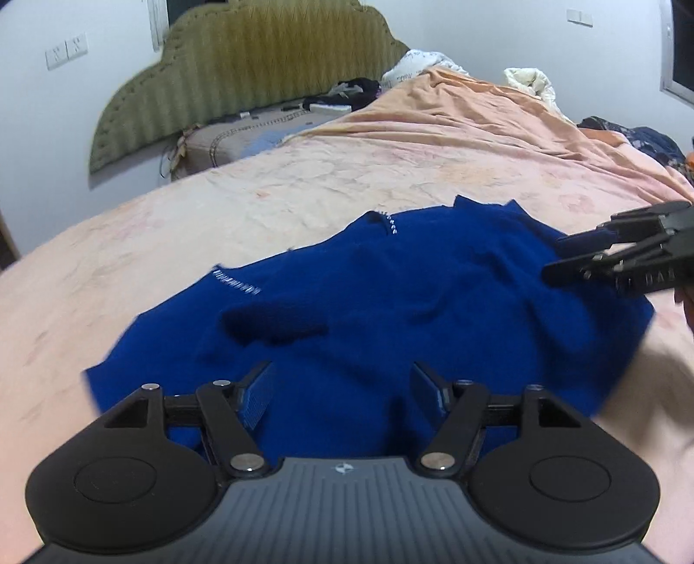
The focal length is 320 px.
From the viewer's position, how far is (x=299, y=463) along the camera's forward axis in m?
0.062

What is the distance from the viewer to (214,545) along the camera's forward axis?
0.126 ft

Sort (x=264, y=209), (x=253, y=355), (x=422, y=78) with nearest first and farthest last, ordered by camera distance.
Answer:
1. (x=253, y=355)
2. (x=264, y=209)
3. (x=422, y=78)

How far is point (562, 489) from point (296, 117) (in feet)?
4.170

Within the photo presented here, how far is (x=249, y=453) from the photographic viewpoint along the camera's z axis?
6.5 centimetres

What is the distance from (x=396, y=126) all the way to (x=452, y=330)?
21.35 inches

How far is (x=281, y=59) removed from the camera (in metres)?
1.256

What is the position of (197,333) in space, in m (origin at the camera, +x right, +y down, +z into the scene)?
(-0.116, 0.035, 0.240)

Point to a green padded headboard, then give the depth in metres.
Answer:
(243, 70), 1.162 metres

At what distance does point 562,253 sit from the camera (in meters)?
0.257

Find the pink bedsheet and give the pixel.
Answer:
(174, 243)

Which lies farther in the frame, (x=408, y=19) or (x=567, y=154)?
(x=408, y=19)

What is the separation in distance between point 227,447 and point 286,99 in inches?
65.85

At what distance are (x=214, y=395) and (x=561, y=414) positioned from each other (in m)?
0.103

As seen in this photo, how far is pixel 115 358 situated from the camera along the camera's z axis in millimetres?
205

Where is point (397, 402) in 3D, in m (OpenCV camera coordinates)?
(0.032, 0.066, 0.181)

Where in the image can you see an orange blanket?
(499, 117)

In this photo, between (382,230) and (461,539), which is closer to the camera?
(461,539)

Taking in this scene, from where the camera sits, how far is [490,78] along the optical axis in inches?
68.79

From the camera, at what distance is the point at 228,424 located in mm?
74

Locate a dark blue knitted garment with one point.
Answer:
(391, 313)
